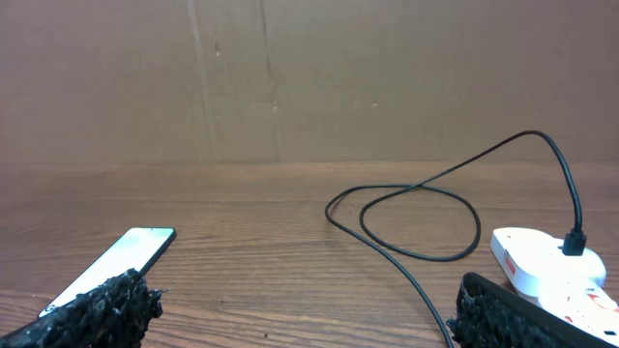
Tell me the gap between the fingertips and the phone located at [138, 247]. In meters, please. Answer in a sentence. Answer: From the fingertips, the distance to the phone located at [138, 247] comes to 0.393m.
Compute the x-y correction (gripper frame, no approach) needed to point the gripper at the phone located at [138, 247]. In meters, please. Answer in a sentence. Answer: The sideways and vertical offset from the gripper's axis to the phone located at [138, 247] is 0.224m to the left and 0.191m down.
